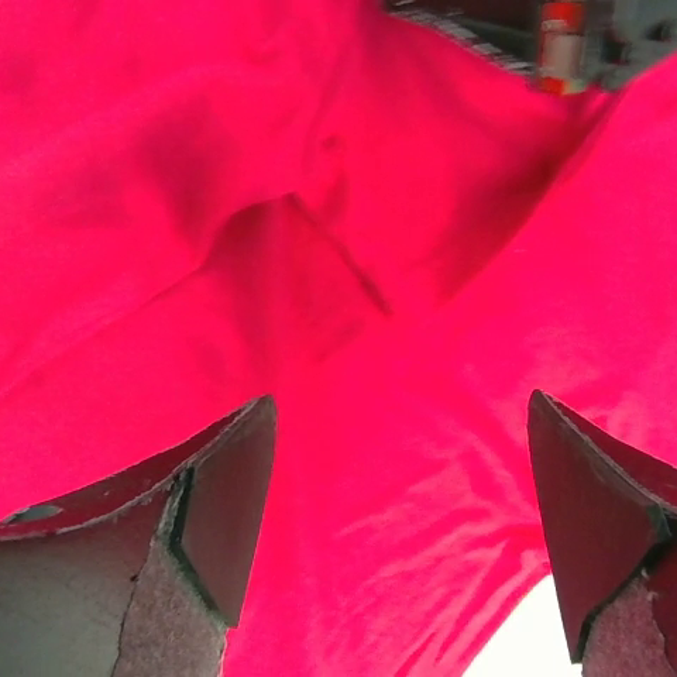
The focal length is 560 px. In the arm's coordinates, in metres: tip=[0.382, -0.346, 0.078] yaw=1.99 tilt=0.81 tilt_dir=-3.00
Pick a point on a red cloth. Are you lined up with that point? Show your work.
Red cloth: pixel (217, 203)
Where the gripper would land, going straight down: (356, 375)
Offset right in the image ≈ -0.047 m
Offset up in the image ≈ 0.061 m
Image right, in the arm's axes = (cos(yaw), sin(yaw)) = (cos(1.99), sin(1.99)) = (-0.407, 0.913)
Image up, in the arm's axes = (-sin(yaw), cos(yaw)) = (-0.913, -0.407)
Move = offset right × image right + offset up × image up = -0.047 × (-0.407, 0.913) + 0.061 × (-0.913, -0.407) = (-0.037, -0.068) m
New position = tip + move = (0.382, -0.346) + (-0.037, -0.068) = (0.345, -0.414) m
Distance to move = √((-0.037)² + (-0.068)²) = 0.077 m
Lined up (within 0.02 m)? 0.077 ≥ 0.02, so no
